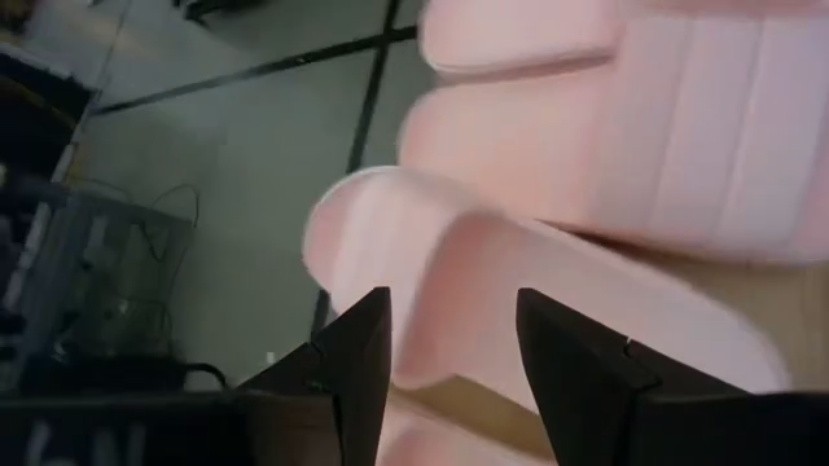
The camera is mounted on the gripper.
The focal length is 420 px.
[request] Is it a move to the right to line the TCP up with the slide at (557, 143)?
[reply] yes
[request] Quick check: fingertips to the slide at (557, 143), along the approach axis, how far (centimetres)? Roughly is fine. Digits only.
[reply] 10
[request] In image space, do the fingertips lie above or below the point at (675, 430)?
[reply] above
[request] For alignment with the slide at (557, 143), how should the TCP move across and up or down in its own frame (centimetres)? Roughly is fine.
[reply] right: 5, then up: 3
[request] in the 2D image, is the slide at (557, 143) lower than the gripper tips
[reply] no
